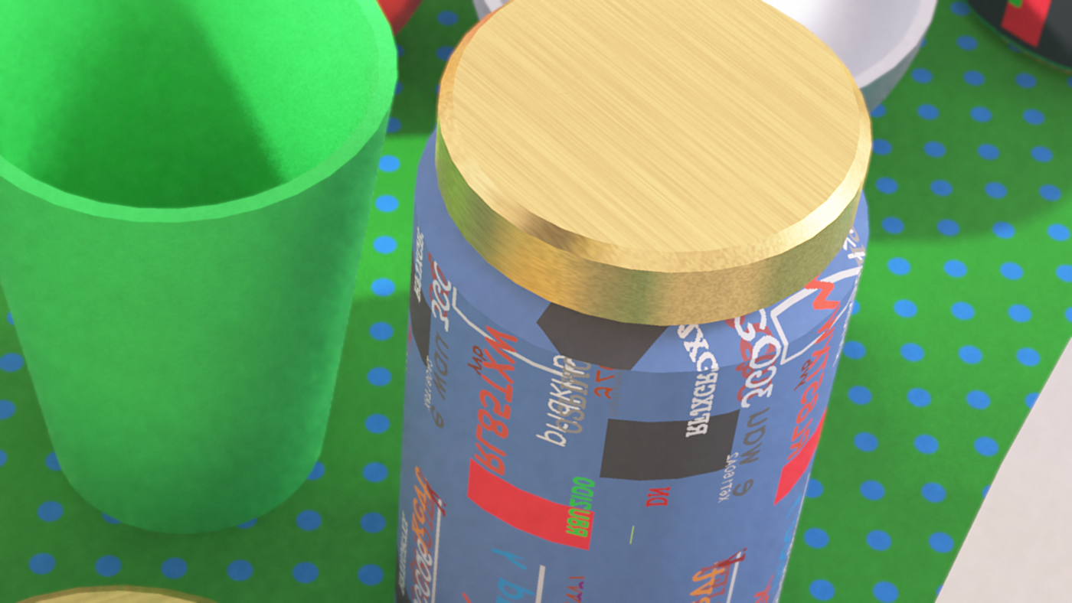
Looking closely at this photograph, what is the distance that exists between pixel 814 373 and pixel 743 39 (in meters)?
0.051

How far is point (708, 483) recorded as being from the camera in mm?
367

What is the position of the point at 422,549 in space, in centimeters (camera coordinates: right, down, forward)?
(-1.9, 4.2, 40.7)

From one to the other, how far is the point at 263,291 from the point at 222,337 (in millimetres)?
12

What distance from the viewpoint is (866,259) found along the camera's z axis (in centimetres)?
51.9

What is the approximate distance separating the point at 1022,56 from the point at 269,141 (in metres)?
0.201

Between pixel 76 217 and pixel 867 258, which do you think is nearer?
pixel 76 217

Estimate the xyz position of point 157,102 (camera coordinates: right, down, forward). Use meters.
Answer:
(-0.071, -0.037, 0.451)

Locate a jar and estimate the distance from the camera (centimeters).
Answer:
(625,302), 33.8 centimeters

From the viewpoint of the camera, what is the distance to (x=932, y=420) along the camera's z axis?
0.490 metres

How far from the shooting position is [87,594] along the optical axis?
0.405m

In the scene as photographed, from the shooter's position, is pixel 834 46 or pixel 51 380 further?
pixel 834 46

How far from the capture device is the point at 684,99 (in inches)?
13.95

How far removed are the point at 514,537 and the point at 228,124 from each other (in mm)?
116

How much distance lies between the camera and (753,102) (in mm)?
355

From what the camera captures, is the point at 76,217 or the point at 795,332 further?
the point at 76,217

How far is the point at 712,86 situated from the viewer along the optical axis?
1.170 ft

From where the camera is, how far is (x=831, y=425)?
0.487m
